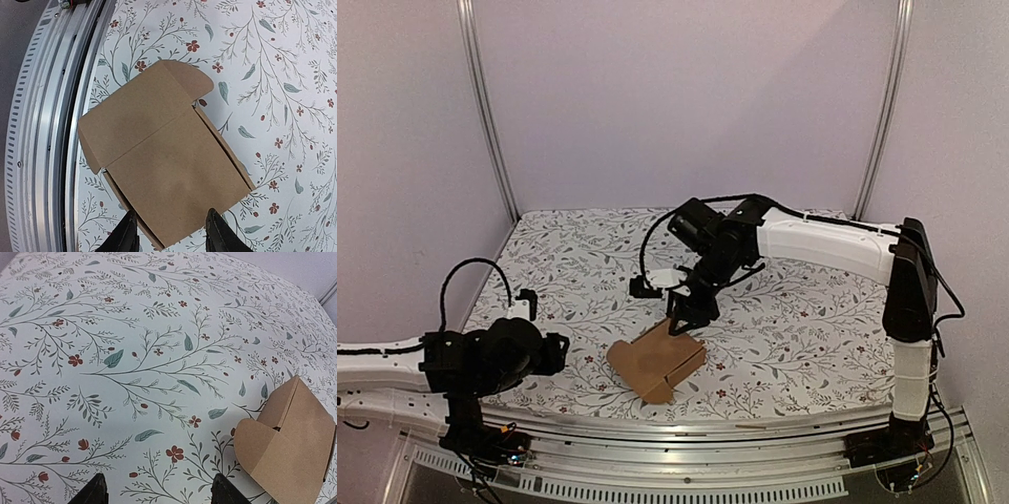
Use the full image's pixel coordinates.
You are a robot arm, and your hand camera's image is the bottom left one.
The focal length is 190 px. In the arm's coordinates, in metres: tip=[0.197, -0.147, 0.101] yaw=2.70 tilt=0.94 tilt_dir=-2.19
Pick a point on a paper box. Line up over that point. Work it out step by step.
Paper box: at (291, 445)
Where the gripper would land: (136, 481)
Gap right in the picture ≈ 0.156 m
Gap up in the picture ≈ 0.025 m
Picture right, in the arm's axes = (cos(yaw), sin(yaw)) = (cos(2.70), sin(2.70)) = (-0.904, 0.427)
Picture up, in the arm's axes = (-sin(yaw), cos(yaw)) = (-0.427, -0.904)
Move = gap right * picture right + gap up * picture up = 0.156 * (-0.904, 0.427) + 0.025 * (-0.427, -0.904) = (-0.152, 0.044) m
Goal = tip + move = (0.197, -0.147) + (-0.152, 0.044) = (0.045, -0.103) m
Distance to move = sqrt((-0.152)^2 + 0.044^2) = 0.158 m
Lined up already (within 0.02 m)? 0.158 >= 0.02, so no
